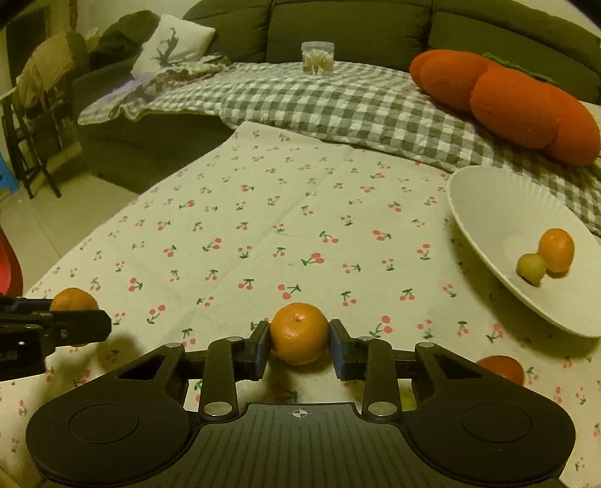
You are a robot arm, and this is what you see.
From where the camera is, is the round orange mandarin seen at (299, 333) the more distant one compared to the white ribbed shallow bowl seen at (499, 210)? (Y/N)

N

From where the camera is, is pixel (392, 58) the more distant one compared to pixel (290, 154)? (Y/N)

Y

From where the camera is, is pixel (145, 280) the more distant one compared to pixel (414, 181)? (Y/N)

N

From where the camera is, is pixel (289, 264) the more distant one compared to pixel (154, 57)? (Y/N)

N

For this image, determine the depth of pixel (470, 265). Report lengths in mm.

around 207 mm

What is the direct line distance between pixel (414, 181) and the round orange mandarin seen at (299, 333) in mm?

around 257 mm

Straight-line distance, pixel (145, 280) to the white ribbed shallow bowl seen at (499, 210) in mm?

around 346 mm

